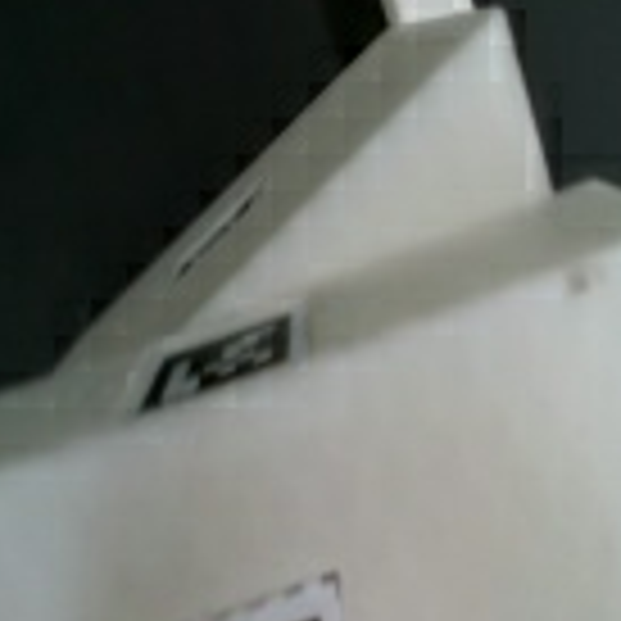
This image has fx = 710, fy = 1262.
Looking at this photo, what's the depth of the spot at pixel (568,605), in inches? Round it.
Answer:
Approx. 3 in
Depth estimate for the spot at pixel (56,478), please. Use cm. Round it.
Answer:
Approx. 9 cm
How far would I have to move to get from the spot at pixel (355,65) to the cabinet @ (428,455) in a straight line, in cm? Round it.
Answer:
Approx. 15 cm
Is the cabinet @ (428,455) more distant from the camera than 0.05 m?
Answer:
Yes
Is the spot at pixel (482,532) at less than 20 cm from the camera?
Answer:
Yes
